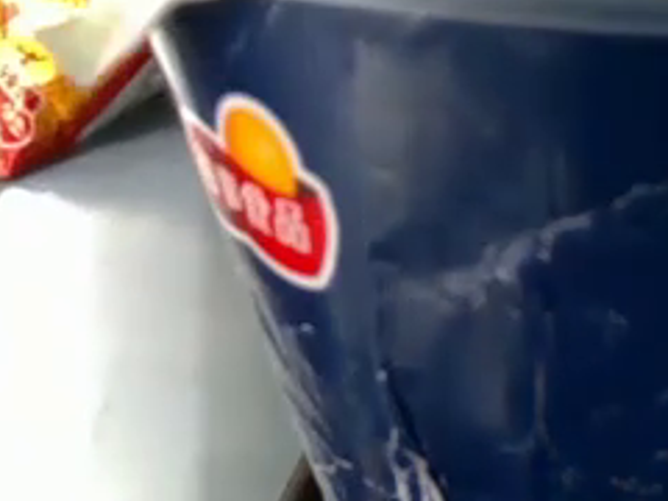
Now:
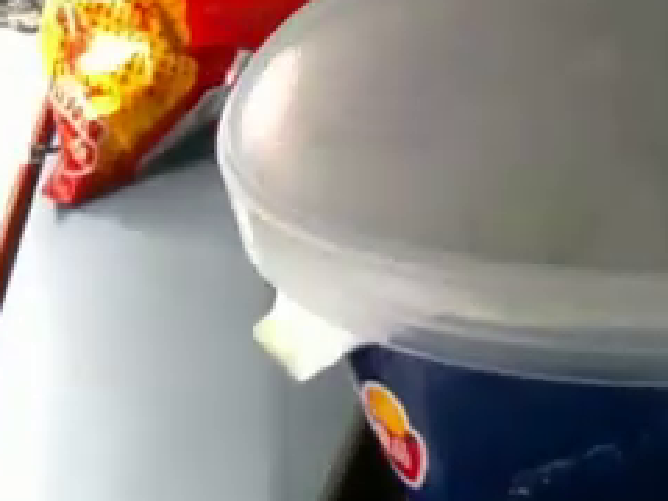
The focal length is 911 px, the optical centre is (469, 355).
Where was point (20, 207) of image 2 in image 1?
out of view
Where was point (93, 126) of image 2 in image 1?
[29, 95]
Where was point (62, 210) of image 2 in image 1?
[0, 185]
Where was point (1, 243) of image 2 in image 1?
out of view
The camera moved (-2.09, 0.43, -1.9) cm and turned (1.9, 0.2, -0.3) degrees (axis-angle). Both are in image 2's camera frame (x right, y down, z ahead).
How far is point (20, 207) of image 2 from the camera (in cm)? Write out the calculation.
Same point in image 1: out of view, so can't triangulate
Depth ≈ 45.2 cm
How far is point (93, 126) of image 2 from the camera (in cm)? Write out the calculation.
Same point in image 1: (29, 95)
Lens distortion: small
Corrected for the turn = (29, 95) rotated by (-1.9, -0.2, 0.3) degrees = (30, 125)
Parallax in x = 30 − 93 = -63 px
Pixels from centre = 30 − 469 = -439 px
Depth = (focal length × move right − pixels from centre × move ahead) ÷ parallax = (911 × (-2.09) − (-439) × (-1.9)) ÷ (-63) = (-1903.99 − 834.1) ÷ (-63) = -2738.09 ÷ (-63) = 43.5 cm
